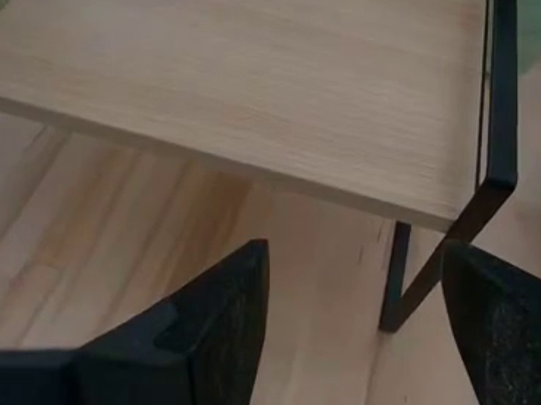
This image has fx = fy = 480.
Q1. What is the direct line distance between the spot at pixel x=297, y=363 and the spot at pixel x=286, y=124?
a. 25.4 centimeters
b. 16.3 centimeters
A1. b

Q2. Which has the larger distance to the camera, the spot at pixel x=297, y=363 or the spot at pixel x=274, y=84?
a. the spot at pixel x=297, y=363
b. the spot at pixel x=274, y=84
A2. a

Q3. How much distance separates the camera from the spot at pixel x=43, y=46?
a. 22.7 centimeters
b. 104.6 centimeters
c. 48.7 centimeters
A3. a

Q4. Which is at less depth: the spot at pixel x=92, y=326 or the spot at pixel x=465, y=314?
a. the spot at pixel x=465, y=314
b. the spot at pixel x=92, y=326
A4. a

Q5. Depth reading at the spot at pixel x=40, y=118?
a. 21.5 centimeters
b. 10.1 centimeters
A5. a

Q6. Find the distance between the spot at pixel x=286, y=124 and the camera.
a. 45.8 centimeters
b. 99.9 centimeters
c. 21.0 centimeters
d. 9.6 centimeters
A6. c

